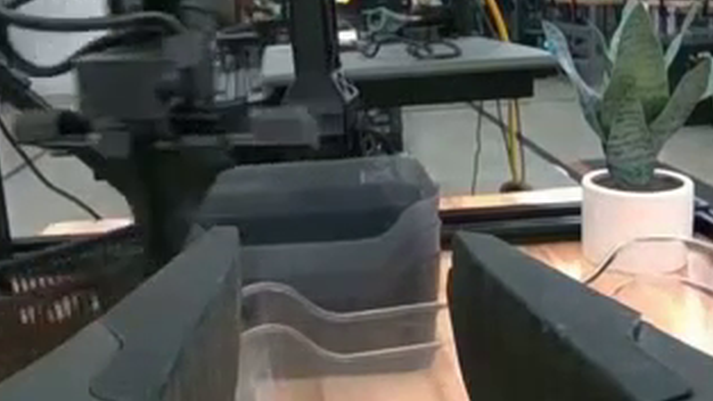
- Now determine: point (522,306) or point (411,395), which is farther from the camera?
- Point (411,395)
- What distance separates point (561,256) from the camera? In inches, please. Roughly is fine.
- Approx. 27 in
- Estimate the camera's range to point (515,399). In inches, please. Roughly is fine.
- Approx. 3 in
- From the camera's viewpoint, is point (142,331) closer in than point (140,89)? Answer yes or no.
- Yes
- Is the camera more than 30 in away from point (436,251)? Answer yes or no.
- No
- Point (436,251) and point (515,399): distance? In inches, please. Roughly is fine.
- Approx. 17 in
